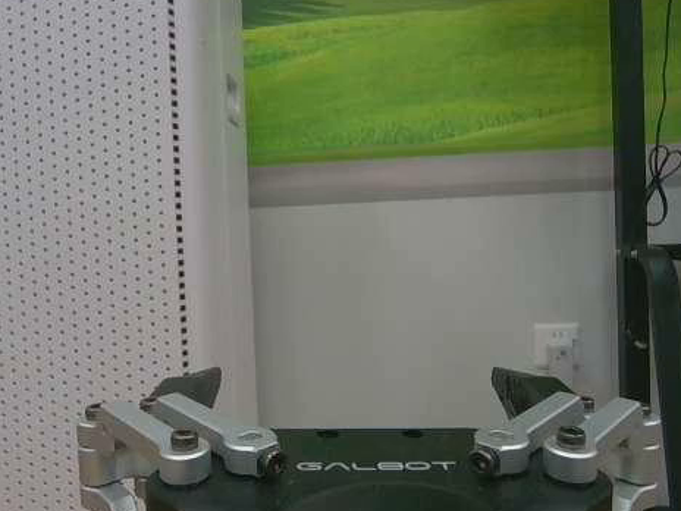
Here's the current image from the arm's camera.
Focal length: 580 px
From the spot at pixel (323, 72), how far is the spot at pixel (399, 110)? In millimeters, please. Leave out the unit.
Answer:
171
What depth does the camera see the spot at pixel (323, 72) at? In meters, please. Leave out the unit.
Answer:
1.152
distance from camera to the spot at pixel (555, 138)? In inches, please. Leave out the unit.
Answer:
44.2
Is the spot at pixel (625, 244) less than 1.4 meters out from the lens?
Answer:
yes
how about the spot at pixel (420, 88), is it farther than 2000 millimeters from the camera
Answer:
no
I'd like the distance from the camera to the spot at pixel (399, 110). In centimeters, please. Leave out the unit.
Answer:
114.4
